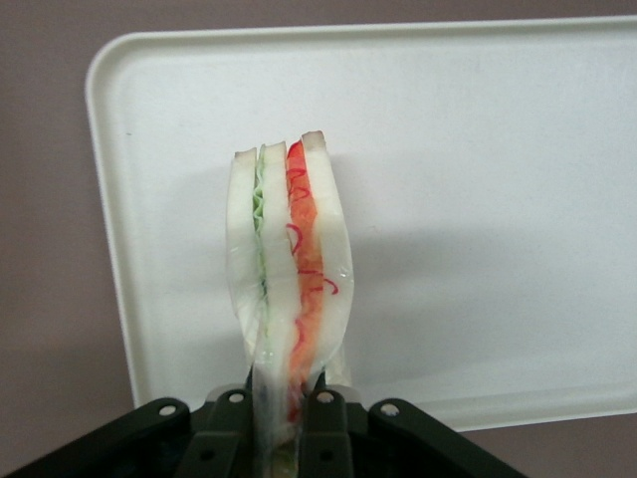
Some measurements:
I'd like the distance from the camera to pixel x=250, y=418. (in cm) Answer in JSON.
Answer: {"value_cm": 10.9}
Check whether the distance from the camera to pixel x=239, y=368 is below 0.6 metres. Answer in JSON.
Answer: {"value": true}
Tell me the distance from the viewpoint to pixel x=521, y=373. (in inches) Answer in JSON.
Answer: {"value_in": 10.9}
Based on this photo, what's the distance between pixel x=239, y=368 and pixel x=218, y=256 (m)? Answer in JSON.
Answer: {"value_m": 0.079}
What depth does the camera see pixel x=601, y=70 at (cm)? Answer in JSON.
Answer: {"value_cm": 24.5}
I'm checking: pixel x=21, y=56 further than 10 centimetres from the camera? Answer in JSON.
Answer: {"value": true}
